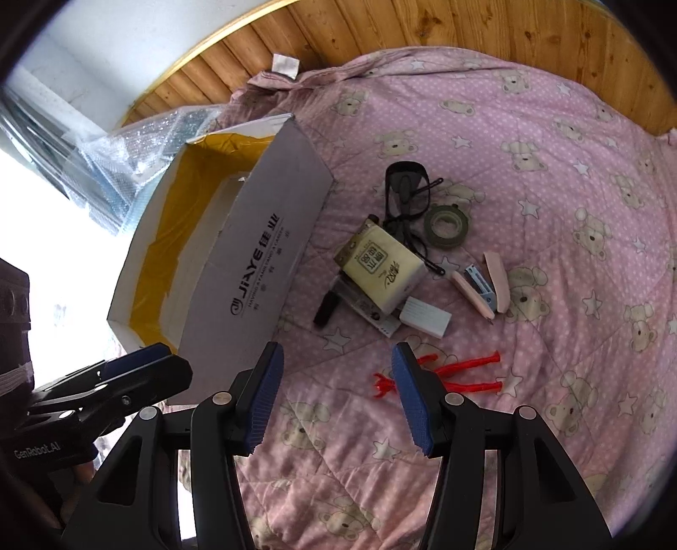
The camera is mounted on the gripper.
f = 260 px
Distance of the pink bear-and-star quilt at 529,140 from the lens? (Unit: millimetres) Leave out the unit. 235
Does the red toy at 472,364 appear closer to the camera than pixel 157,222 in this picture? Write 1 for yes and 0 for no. 1
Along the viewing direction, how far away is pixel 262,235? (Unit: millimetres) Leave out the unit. 240
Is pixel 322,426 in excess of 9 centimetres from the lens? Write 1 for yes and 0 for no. 1
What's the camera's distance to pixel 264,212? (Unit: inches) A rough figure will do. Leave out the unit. 9
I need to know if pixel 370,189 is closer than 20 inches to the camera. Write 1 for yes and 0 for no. 1
